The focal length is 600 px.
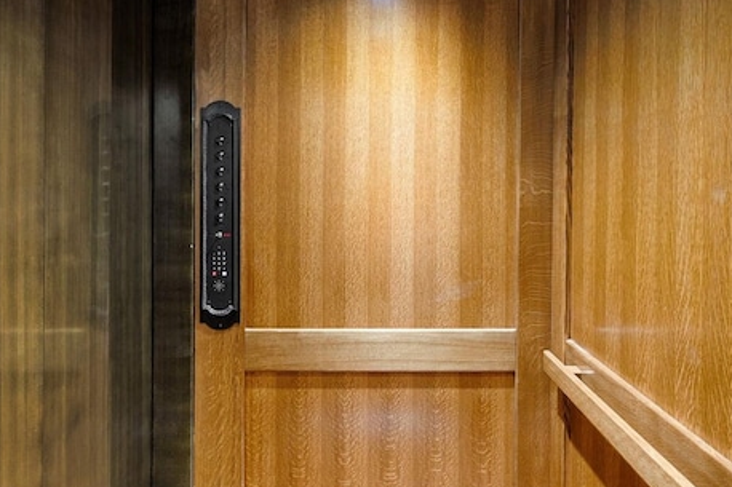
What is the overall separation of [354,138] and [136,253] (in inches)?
29.3

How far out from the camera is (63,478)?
4.54 ft

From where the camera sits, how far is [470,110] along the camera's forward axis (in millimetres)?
1928

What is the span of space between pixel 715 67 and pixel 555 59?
92 cm

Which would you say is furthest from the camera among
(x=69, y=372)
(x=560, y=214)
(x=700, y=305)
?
(x=560, y=214)

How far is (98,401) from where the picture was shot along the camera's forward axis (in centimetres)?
155

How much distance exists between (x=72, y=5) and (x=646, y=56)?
49.5 inches

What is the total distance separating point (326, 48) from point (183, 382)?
116 centimetres

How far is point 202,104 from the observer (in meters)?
1.93

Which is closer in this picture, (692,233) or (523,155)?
(692,233)

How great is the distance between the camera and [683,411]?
1.15 meters

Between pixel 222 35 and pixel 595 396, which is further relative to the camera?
pixel 222 35

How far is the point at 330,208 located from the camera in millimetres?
1956

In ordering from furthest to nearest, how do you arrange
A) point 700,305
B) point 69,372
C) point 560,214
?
point 560,214
point 69,372
point 700,305

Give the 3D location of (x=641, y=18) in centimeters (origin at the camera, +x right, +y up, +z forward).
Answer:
(60, 49, 127)

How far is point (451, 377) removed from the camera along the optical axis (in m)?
2.00

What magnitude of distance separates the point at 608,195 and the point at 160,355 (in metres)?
1.41

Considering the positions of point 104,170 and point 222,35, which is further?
point 222,35

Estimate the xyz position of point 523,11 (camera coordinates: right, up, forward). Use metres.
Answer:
(0.50, 0.74, 1.88)

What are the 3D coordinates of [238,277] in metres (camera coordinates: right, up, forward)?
(-0.41, -0.11, 1.96)

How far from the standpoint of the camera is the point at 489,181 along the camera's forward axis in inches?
76.6

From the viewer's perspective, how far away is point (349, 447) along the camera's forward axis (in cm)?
201

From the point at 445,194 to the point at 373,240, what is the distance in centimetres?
28
